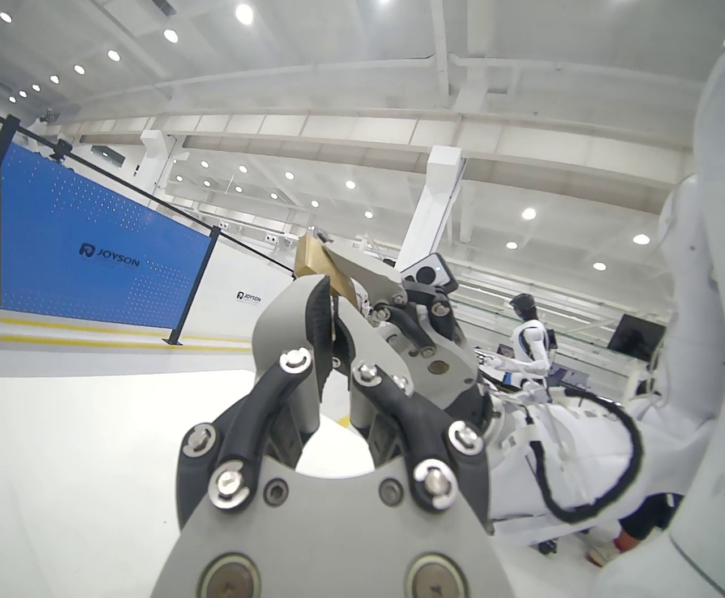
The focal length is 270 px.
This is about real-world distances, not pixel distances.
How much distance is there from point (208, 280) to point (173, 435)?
8.093 ft

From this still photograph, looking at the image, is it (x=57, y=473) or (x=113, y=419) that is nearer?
(x=57, y=473)

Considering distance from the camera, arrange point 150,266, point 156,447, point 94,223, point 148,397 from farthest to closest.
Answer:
point 150,266 > point 94,223 > point 148,397 > point 156,447

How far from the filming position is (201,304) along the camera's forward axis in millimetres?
2624

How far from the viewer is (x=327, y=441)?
1.861ft

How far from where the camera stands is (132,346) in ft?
6.49

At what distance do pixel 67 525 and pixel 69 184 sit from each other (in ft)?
6.99

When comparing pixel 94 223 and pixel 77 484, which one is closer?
pixel 77 484

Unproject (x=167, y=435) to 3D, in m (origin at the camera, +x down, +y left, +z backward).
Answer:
(0.200, 0.262, -0.392)

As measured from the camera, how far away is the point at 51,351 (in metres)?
1.44

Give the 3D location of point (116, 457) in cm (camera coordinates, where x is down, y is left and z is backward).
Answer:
(19.0, 27.7, -31.0)

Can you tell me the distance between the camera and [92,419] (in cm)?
35.2

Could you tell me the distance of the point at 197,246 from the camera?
239.4 centimetres

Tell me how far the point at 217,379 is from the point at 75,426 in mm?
319

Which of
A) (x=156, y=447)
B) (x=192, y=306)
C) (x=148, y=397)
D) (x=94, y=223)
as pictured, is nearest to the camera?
(x=156, y=447)

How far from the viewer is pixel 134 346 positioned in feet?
6.54

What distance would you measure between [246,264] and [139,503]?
286.9 centimetres

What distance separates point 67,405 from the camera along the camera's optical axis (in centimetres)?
35.2

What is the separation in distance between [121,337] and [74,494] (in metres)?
2.31

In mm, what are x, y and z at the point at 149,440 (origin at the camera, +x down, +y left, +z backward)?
(194, 273, -366)

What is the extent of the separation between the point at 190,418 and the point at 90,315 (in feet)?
6.76

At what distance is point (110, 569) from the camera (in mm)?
192
